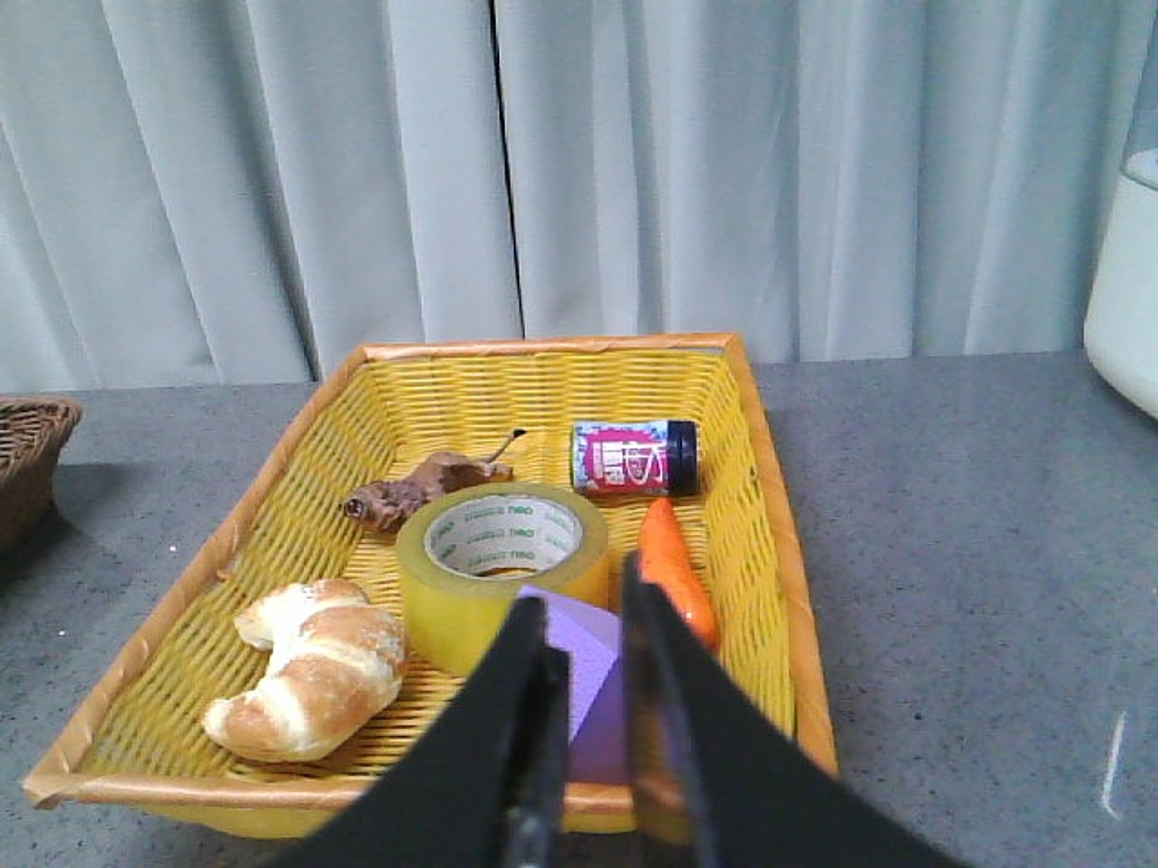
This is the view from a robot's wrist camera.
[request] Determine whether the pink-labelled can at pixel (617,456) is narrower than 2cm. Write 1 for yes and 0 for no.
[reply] 0
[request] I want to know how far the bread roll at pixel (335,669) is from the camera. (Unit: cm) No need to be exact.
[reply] 39
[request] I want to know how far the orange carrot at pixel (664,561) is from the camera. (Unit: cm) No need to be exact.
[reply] 46
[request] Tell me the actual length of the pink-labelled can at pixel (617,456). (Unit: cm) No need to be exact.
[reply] 8
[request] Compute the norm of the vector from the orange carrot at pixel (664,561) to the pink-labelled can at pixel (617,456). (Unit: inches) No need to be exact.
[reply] 4
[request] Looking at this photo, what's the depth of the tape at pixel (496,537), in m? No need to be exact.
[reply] 0.51
